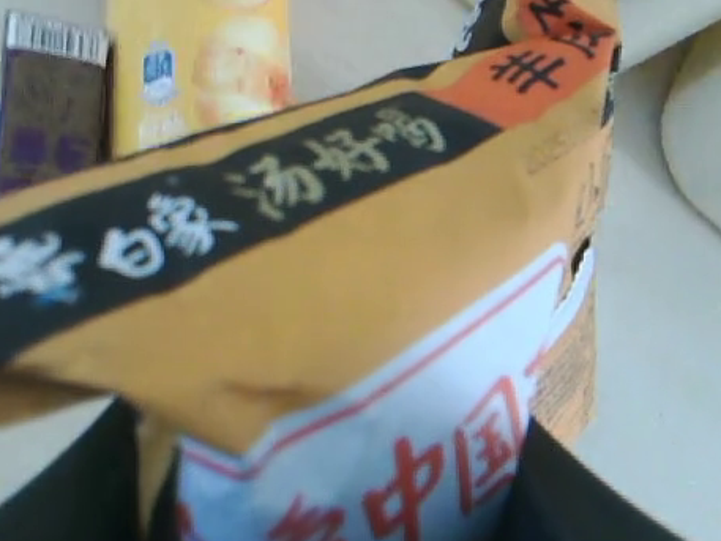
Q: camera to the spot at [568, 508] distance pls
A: 7.7 centimetres
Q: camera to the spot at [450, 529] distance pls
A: 7.7 centimetres
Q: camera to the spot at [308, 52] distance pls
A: 33.9 centimetres
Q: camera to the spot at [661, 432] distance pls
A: 37.7 centimetres
